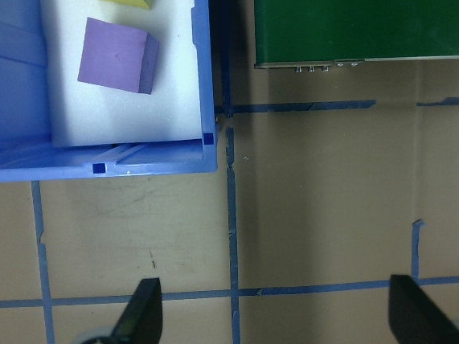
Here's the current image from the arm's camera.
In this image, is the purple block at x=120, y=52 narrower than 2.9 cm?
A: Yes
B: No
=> B
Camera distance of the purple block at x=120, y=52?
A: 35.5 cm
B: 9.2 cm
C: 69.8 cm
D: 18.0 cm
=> A
